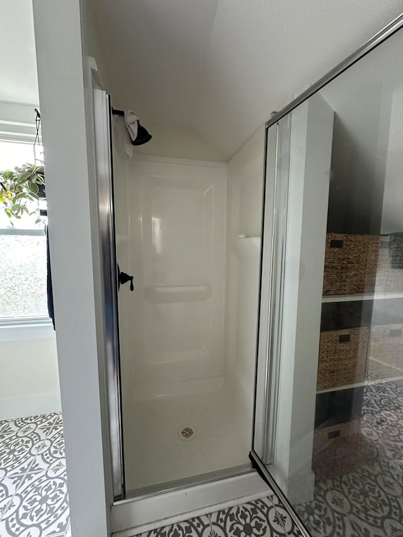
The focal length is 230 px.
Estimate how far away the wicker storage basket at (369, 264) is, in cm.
100.3
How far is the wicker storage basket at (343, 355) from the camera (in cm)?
107.6
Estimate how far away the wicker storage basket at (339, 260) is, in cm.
103.9
